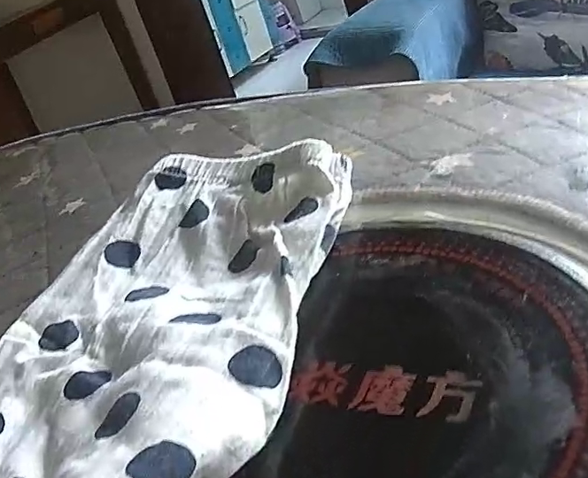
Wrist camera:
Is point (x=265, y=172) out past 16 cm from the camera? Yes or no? Yes.
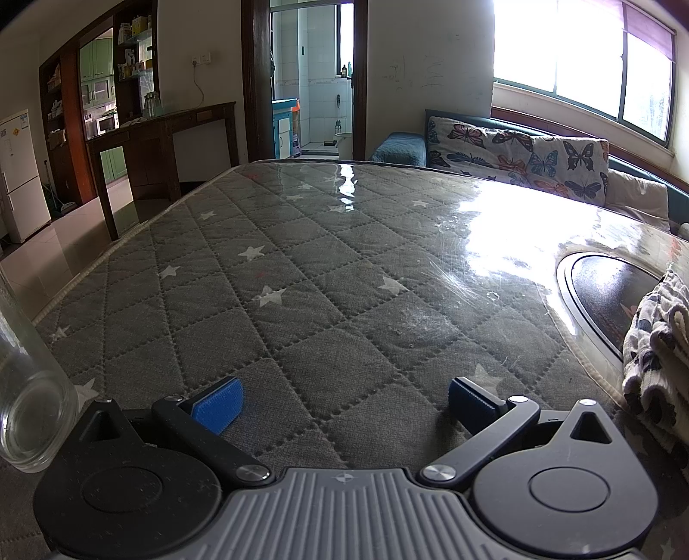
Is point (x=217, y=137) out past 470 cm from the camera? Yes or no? No.
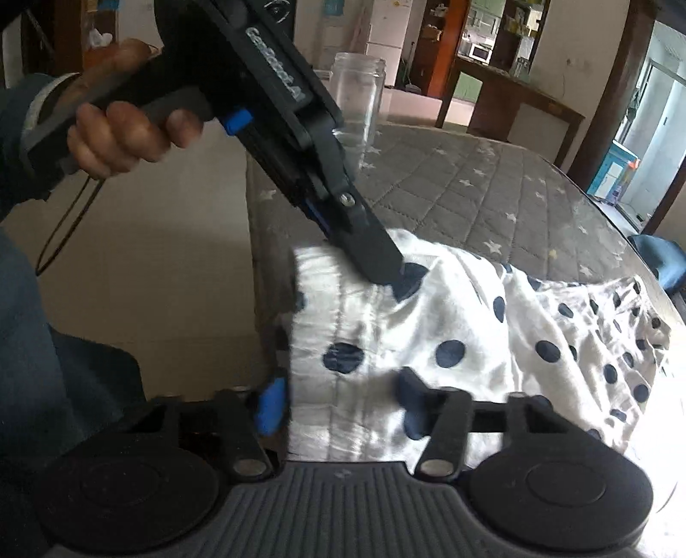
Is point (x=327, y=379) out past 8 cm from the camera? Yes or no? Yes.
